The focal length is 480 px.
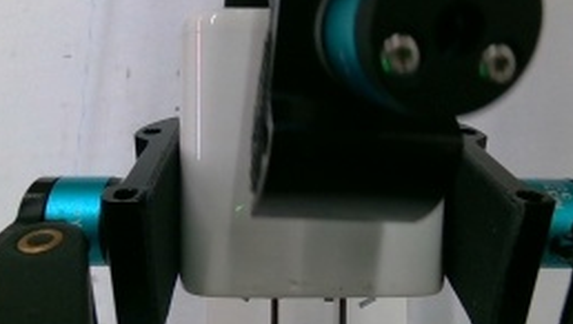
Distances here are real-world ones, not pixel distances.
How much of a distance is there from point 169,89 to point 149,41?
0.032 meters

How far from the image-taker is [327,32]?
0.077m

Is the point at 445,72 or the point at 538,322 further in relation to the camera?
the point at 538,322

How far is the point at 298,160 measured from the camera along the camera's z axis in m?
0.077

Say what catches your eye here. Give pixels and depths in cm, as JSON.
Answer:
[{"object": "white USB charger", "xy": [236, 158], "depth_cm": 8.0}]

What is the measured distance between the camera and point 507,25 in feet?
0.226

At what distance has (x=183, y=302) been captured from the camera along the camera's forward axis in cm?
24.3

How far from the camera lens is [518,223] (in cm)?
6.5

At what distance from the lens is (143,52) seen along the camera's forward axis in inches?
10.41

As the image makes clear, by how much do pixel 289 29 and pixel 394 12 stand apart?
1.9 cm

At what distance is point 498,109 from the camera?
24.2 centimetres

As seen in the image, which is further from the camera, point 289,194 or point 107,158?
point 107,158

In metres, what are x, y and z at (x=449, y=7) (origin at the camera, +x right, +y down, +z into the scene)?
(0.023, -0.022, 0.068)

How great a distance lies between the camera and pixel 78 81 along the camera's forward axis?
0.871 ft

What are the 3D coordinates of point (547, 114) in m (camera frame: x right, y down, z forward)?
(0.126, -0.023, 0.239)

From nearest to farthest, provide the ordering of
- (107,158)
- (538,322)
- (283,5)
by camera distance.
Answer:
(283,5) < (538,322) < (107,158)

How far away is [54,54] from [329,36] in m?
0.242

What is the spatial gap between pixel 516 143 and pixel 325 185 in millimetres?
191
